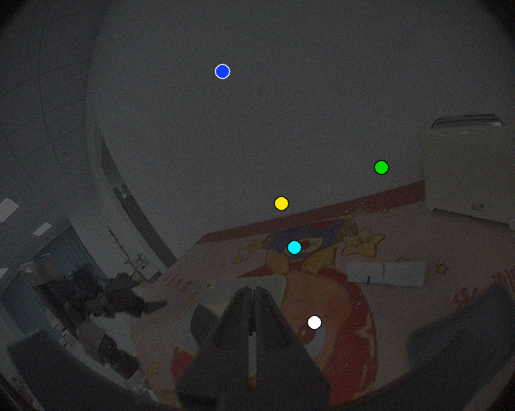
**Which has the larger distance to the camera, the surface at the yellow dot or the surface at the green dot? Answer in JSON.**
{"answer": "surface at the yellow dot"}

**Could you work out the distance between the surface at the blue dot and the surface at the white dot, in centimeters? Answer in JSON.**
{"answer_cm": 66.1}

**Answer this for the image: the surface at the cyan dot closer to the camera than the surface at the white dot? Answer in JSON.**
{"answer": false}

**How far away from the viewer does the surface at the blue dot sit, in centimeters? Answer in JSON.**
{"answer_cm": 38.9}

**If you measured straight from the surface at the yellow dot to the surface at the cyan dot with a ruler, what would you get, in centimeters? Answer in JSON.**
{"answer_cm": 20.6}

